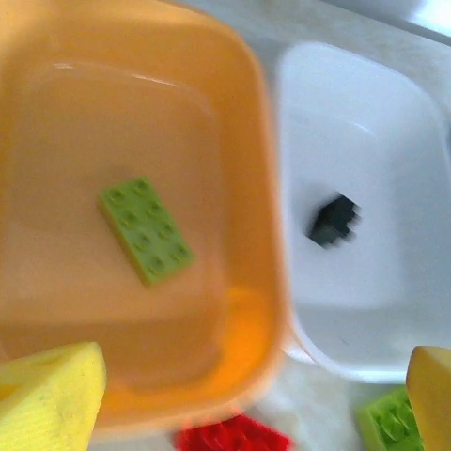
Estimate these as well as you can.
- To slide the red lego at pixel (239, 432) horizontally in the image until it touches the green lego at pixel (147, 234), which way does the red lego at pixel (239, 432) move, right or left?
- left
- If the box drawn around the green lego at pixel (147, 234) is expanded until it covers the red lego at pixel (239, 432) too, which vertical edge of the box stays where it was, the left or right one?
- left
